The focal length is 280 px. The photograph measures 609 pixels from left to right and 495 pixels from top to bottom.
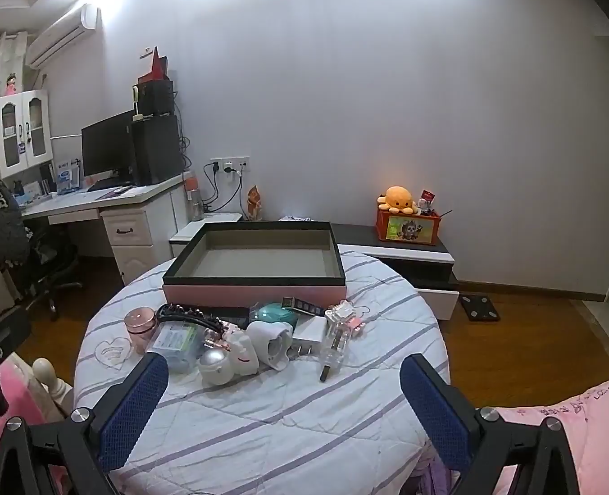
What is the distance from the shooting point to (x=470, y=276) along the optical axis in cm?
168.7

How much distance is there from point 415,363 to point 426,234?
1440 millimetres

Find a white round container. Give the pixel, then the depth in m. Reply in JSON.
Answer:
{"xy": [215, 368], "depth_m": 0.270}

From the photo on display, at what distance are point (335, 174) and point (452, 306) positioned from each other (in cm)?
96.4

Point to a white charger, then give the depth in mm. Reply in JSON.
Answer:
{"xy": [310, 336], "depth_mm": 342}

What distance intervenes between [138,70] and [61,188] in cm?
132.7

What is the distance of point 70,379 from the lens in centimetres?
92.2

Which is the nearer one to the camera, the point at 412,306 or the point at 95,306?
the point at 412,306

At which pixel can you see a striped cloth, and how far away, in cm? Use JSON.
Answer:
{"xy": [288, 420], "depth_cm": 24.4}

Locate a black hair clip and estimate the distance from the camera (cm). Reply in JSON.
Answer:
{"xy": [188, 316], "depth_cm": 33.6}

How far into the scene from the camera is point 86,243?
192.8 cm

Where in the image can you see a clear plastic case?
(177, 343)

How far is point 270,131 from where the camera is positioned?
146.6 cm

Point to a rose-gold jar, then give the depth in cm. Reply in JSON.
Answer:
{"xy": [141, 325], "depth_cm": 30.4}

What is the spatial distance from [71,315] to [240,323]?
1805mm

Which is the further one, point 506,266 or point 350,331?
point 506,266

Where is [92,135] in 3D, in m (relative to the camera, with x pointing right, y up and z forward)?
(-1.383, 0.806, 1.353)

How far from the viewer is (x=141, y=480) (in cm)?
16.0

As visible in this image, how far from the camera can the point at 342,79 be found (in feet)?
4.29

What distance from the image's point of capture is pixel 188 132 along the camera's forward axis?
4.902ft

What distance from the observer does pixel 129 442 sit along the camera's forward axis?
0.194 feet

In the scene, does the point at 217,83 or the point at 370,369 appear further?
the point at 217,83

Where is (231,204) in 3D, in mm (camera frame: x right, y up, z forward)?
(-444, 270, 1668)
